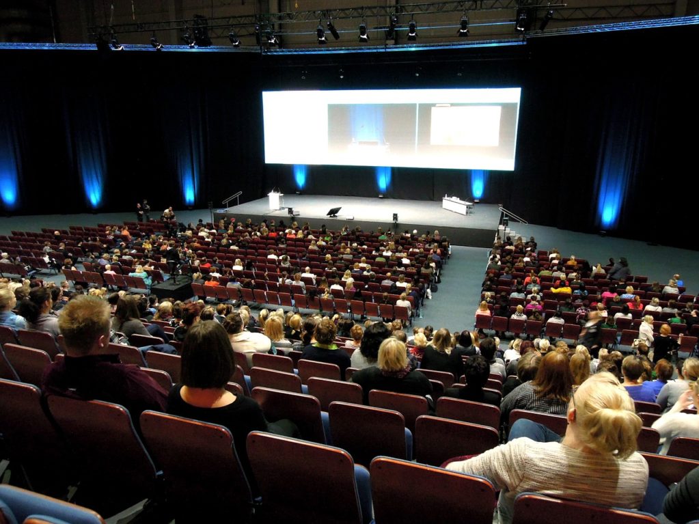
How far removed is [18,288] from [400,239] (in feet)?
34.0

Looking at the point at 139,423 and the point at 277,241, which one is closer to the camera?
the point at 139,423

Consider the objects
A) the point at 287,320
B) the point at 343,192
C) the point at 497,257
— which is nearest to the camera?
the point at 287,320

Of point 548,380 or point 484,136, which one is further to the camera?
point 484,136

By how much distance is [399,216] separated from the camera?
18983 millimetres

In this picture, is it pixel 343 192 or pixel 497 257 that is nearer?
pixel 497 257

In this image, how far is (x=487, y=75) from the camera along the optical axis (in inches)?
782

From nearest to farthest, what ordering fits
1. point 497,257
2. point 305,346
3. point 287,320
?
point 305,346 < point 287,320 < point 497,257

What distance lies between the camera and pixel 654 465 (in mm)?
2647

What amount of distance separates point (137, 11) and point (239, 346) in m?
23.4

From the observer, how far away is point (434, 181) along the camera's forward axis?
73.6 ft

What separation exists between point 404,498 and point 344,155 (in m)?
20.3

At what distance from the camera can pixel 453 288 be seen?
1257 centimetres

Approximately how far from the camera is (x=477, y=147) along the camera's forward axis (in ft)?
63.6

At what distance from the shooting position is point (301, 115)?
71.2ft

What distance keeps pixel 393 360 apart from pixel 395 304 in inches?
260

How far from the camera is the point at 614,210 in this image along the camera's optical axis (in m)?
17.3

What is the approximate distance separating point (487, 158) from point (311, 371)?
16.9 meters

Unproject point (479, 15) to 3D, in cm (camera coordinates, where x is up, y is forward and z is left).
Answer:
(987, 1873, -520)

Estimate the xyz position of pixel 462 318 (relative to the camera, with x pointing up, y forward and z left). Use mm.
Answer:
(-1256, 10498, -2529)

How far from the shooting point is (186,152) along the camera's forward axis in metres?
22.7

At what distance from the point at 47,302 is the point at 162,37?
21.9 meters

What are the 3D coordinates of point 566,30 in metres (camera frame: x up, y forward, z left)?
(7.72, 15.59, -7.22)
